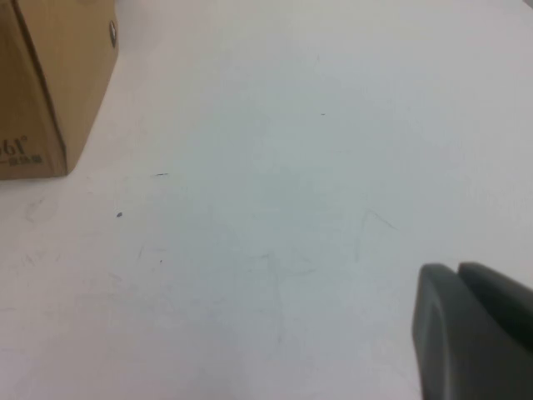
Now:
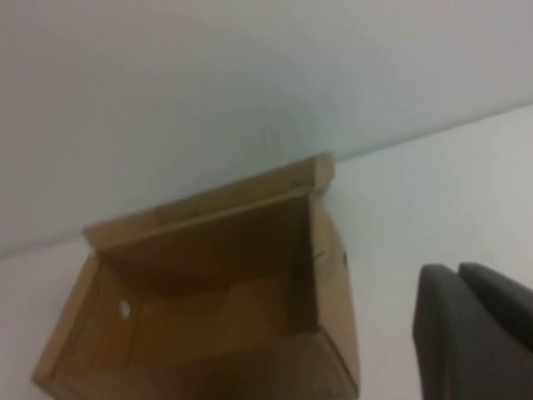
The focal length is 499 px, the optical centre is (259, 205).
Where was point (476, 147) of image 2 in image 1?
out of view
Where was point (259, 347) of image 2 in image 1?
out of view
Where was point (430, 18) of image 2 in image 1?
out of view
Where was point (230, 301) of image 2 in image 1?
out of view
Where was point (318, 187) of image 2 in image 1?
out of view
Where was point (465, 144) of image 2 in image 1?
out of view
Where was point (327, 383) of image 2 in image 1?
[19, 121]
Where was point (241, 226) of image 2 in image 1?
out of view
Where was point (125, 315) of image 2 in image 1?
out of view
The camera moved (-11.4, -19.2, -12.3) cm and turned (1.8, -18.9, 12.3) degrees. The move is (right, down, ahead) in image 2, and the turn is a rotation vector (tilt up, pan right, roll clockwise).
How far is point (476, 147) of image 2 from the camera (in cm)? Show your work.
In image 1: out of view, so can't triangulate
Depth by eye ≈ 72.0 cm
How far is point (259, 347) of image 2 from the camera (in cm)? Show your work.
In image 1: out of view, so can't triangulate
Depth by eye ≈ 44.4 cm
